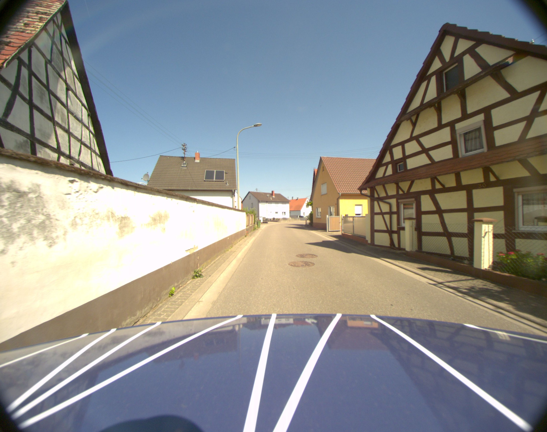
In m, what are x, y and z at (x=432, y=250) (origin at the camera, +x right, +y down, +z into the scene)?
(5.56, 1.13, 6.75)

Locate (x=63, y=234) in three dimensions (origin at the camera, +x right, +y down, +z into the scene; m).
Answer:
(-1.93, 0.15, 1.76)

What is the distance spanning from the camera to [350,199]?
1828cm

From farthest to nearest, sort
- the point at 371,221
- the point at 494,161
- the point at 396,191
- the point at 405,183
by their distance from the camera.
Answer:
the point at 371,221, the point at 396,191, the point at 405,183, the point at 494,161

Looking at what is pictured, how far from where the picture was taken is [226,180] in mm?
22662

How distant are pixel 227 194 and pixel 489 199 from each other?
66.2 feet

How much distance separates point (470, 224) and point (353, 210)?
41.5ft

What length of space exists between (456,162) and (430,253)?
10.1ft

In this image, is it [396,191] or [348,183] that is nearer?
[396,191]

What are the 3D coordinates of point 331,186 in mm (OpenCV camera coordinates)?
(5865, -3208, 19863)

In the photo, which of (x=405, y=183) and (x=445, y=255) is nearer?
(x=445, y=255)

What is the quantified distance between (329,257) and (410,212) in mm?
3732

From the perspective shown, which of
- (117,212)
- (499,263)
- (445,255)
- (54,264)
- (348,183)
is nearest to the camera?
(54,264)

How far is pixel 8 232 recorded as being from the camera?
1.38 metres

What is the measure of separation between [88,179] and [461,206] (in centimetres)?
1438

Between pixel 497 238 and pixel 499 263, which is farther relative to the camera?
pixel 497 238

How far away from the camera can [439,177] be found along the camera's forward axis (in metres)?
6.08

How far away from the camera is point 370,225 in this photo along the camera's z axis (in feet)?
31.2

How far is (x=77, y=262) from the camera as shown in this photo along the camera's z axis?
1.89 metres

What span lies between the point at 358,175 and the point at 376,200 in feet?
40.7

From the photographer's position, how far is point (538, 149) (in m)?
4.46

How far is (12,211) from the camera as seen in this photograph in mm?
1416

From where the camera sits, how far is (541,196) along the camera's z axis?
4.49 m
